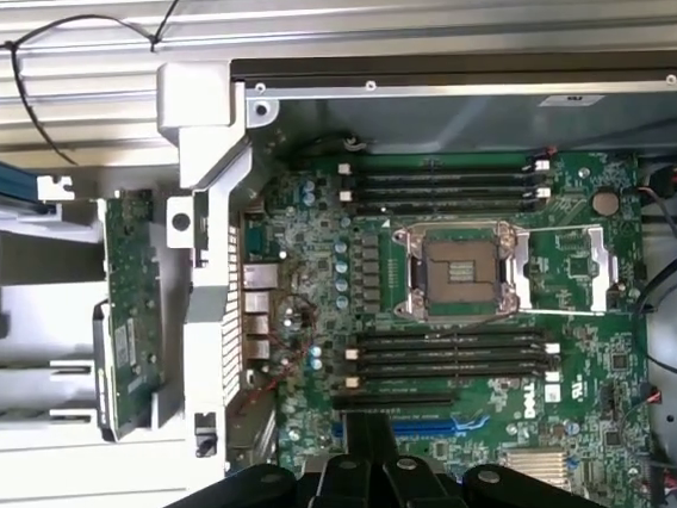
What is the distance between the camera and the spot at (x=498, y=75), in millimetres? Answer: roughly 212 mm
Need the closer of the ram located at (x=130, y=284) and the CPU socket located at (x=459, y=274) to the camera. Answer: the ram
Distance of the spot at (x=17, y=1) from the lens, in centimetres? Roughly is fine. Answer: roughly 38 cm
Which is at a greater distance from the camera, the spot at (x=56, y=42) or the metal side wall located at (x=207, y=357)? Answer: the spot at (x=56, y=42)
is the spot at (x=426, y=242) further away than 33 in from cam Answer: no
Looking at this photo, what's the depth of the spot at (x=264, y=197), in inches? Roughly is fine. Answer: roughly 14 in
